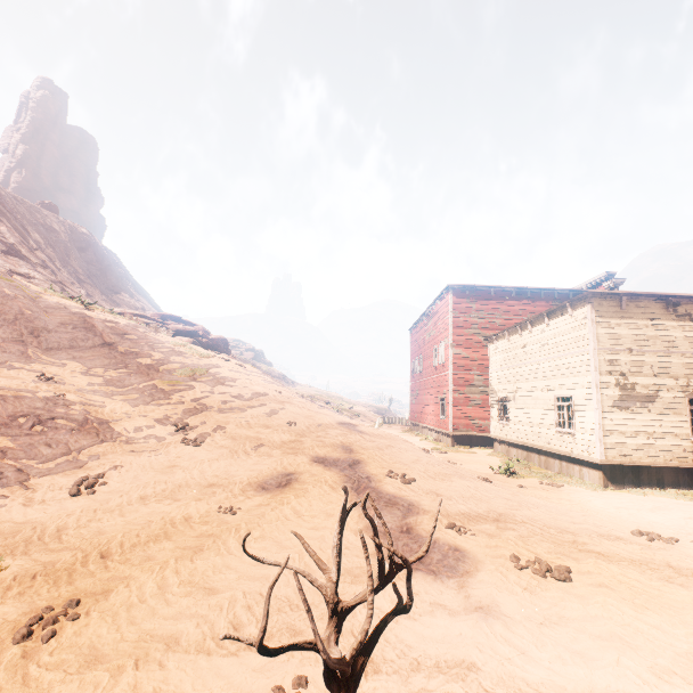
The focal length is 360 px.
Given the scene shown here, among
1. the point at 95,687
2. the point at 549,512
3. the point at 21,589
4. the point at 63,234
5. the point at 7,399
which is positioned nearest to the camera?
the point at 95,687

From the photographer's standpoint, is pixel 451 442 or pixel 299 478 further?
pixel 451 442

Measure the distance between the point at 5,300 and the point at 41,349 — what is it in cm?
268

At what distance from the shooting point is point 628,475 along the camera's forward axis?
42.5 feet

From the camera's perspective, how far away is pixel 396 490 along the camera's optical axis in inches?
346

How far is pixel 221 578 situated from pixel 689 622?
6136 millimetres

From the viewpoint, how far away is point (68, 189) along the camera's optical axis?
7110cm

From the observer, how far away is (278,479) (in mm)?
8709

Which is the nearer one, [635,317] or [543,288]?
[635,317]

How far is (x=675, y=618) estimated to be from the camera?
15.4ft

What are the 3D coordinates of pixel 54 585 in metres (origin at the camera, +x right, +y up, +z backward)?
(-3.83, -3.14, -4.88)

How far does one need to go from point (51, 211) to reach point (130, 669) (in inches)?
2884

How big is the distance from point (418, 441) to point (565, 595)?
2231cm

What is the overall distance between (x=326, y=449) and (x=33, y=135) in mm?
90053

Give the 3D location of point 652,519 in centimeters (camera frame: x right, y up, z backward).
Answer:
(802, -453, -949)

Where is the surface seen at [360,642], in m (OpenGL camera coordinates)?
(0.09, -1.75, -2.17)

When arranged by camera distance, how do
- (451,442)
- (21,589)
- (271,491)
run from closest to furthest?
1. (21,589)
2. (271,491)
3. (451,442)

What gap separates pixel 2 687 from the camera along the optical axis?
10.8 ft

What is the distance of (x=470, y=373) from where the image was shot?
24.9 metres

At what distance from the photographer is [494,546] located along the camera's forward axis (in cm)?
658

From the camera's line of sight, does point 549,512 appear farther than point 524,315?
No

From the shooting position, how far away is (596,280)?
2758 cm

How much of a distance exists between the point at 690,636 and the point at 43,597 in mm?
7882
